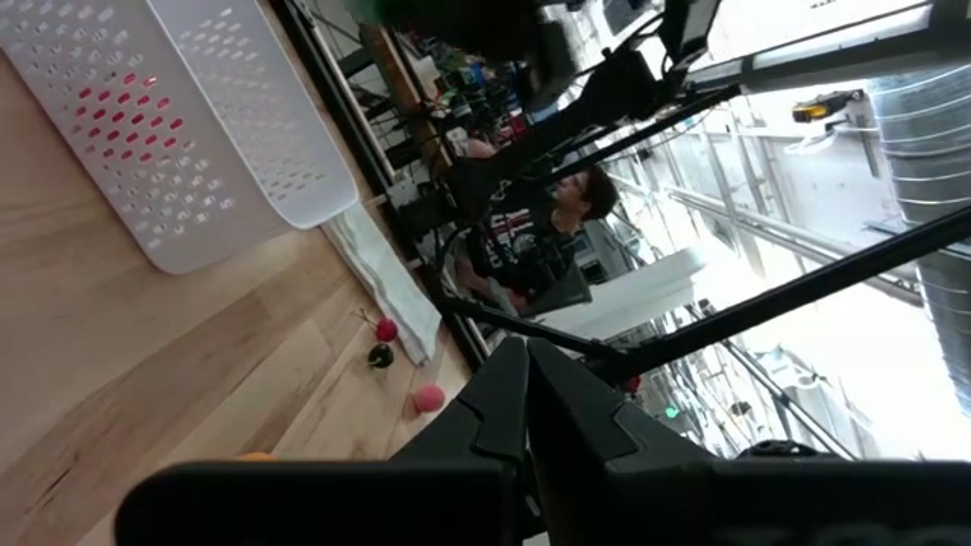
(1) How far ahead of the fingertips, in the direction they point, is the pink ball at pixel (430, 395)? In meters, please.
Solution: 0.357 meters forward.
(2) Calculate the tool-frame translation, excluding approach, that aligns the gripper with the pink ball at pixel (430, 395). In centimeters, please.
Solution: Move 7.4 centimeters left and 24.4 centimeters down.
